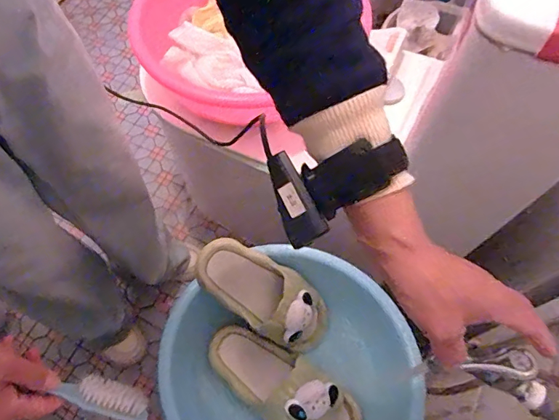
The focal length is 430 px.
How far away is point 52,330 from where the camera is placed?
28.03 inches

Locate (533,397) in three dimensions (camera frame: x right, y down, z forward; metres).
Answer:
(0.208, 0.158, 0.411)

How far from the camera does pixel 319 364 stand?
70.2cm

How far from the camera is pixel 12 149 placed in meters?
0.49

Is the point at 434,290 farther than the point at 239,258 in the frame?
No

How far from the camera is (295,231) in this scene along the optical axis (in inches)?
12.79

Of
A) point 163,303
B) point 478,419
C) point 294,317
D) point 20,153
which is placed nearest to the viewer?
point 20,153

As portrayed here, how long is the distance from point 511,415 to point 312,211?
548 millimetres

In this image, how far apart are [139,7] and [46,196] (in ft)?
1.12

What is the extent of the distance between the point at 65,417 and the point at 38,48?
0.78 meters

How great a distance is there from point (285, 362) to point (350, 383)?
10.8 cm

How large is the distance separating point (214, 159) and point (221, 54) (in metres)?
0.47

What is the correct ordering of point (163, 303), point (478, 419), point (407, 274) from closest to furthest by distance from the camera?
point (407, 274)
point (478, 419)
point (163, 303)

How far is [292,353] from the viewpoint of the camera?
0.66 meters

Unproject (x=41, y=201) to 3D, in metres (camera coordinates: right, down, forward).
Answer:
(-0.358, -0.013, 0.601)

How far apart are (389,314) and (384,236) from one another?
1.204 ft

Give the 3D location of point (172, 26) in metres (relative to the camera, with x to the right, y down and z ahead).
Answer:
(-0.203, -0.346, 0.796)

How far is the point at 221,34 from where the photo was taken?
2.634ft

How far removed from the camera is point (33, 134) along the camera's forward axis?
1.639 ft

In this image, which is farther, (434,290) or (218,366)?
(218,366)

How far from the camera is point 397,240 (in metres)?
0.30

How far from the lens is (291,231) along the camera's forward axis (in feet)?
1.07
